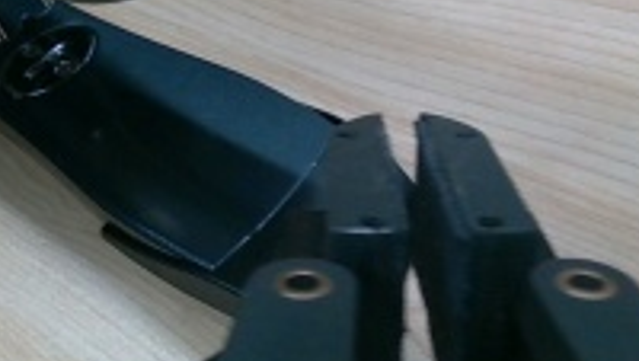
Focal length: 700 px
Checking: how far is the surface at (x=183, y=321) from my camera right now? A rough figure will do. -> Approx. 15 centimetres.
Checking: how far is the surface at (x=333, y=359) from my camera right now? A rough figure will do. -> Approx. 5 centimetres.
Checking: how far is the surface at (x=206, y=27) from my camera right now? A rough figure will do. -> Approx. 21 centimetres.
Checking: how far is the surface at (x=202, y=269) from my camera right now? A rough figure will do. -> Approx. 14 centimetres.
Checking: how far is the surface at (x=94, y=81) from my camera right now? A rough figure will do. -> Approx. 18 centimetres.
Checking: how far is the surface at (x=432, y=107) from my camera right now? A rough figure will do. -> Approx. 17 centimetres.
